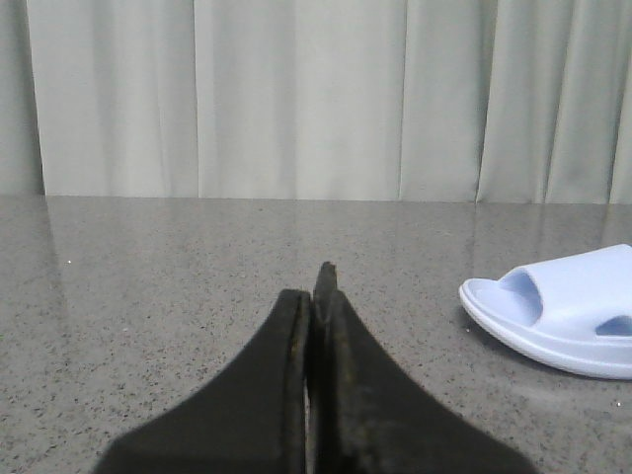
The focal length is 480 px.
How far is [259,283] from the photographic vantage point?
0.443 meters

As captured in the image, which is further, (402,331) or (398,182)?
(398,182)

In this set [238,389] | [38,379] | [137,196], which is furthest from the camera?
[137,196]

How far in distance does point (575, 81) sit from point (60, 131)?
756mm

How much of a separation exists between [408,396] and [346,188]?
68.2 centimetres

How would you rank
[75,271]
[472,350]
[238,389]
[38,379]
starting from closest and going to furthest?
1. [238,389]
2. [38,379]
3. [472,350]
4. [75,271]

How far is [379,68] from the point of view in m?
0.692

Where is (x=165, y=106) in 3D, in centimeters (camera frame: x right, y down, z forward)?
(-22.5, -16.2, 72.3)

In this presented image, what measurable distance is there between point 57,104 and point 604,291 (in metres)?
0.735

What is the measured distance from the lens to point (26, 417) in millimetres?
267

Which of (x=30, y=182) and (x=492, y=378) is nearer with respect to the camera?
(x=492, y=378)

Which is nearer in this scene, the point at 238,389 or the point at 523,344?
the point at 238,389

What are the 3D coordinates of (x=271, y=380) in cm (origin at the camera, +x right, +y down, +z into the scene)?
(-0.7, 2.6, 7.6)

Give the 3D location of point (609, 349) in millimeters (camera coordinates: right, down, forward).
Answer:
(180, 82, 300)

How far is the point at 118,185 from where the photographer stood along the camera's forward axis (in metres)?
0.769

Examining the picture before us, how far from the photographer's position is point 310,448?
10.9cm

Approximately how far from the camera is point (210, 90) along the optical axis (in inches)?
28.06

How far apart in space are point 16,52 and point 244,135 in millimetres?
350

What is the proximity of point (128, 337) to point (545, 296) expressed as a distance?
0.293 meters

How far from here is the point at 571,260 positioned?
358 millimetres

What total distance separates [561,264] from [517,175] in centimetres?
40.3

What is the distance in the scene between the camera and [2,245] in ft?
1.818

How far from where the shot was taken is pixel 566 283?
0.336 m
